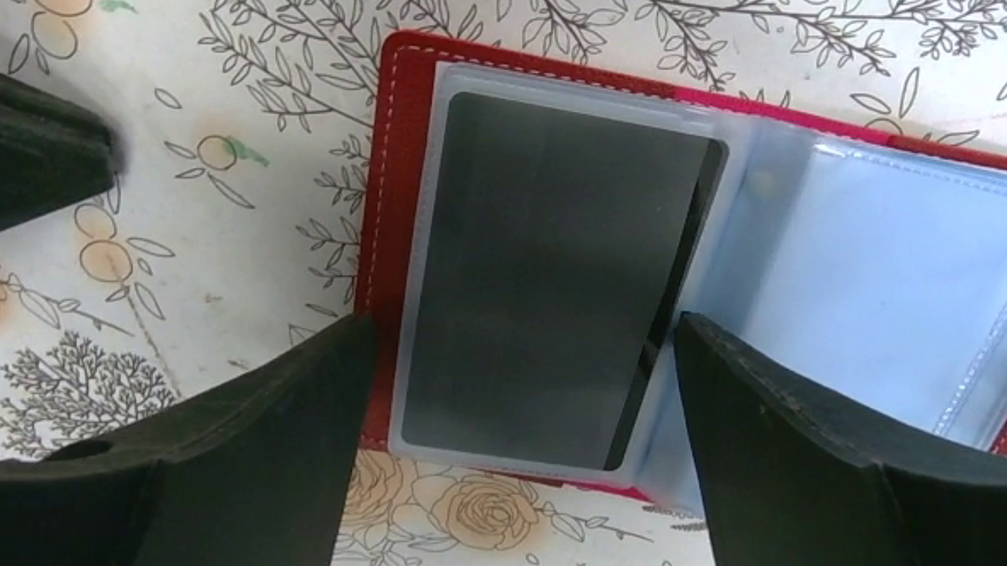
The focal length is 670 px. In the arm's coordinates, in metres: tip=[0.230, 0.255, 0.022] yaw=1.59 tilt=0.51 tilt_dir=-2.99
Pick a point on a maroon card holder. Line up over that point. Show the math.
Maroon card holder: pixel (388, 186)
Going straight down, the gripper lands at: (524, 322)
Offset right in the picture ≈ -0.029 m
Offset up in the picture ≈ 0.032 m
Picture right, in the arm's axes = (cos(yaw), sin(yaw)) = (cos(1.59), sin(1.59)) = (-0.019, 1.000)
Picture up, in the arm's axes = (-sin(yaw), cos(yaw)) = (-1.000, -0.019)
Move = offset right × picture right + offset up × picture up = -0.029 × (-0.019, 1.000) + 0.032 × (-1.000, -0.019) = (-0.031, -0.030) m
New position = tip + move = (0.230, 0.255) + (-0.031, -0.030) = (0.199, 0.225) m
Distance to move = √((-0.031)² + (-0.030)²) = 0.043 m
Lined up already (within 0.02 m)? 0.043 ≥ 0.02, so no
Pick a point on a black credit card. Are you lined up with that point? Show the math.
Black credit card: pixel (555, 277)
Going straight down, the gripper lands at: (524, 322)
Offset right in the picture ≈ 0.007 m
Offset up in the picture ≈ 0.012 m
Picture right, in the arm's axes = (cos(yaw), sin(yaw)) = (cos(1.59), sin(1.59)) = (-0.019, 1.000)
Picture up, in the arm's axes = (-sin(yaw), cos(yaw)) = (-1.000, -0.019)
Move = offset right × picture right + offset up × picture up = 0.007 × (-0.019, 1.000) + 0.012 × (-1.000, -0.019) = (-0.012, 0.007) m
New position = tip + move = (0.230, 0.255) + (-0.012, 0.007) = (0.218, 0.262) m
Distance to move = √((-0.012)² + 0.007²) = 0.014 m
Lined up (within 0.02 m)? 0.014 < 0.02, so yes
